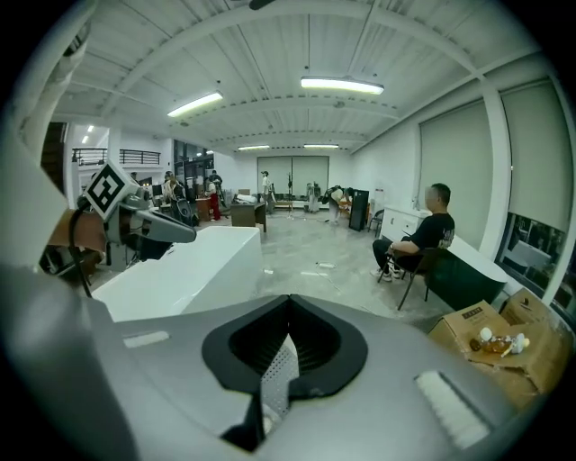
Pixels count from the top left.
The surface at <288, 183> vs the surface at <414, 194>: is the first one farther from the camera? yes
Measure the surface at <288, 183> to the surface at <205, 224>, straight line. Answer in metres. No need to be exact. 3.1 m
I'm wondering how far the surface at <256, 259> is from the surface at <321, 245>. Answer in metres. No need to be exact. 1.4 m
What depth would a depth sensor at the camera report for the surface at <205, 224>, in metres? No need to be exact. 3.6 m
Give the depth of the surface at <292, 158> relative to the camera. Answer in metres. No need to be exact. 4.5 m
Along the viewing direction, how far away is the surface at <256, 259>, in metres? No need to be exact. 1.4 m
